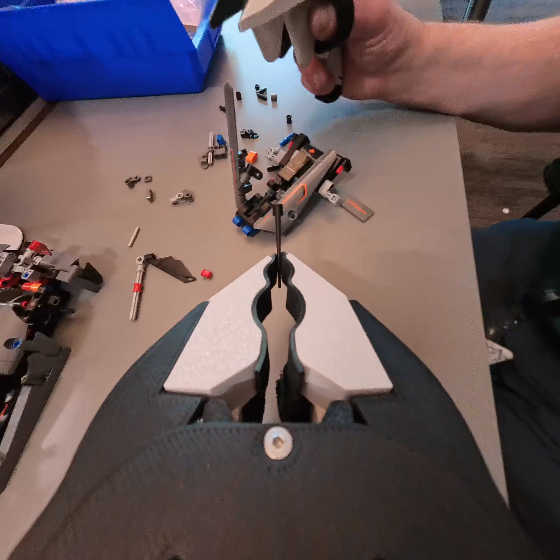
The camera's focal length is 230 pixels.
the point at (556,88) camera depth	23.7 centimeters.
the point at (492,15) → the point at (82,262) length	301.5 centimeters.
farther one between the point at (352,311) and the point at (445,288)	The point at (445,288).
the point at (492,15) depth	173.2 centimeters.
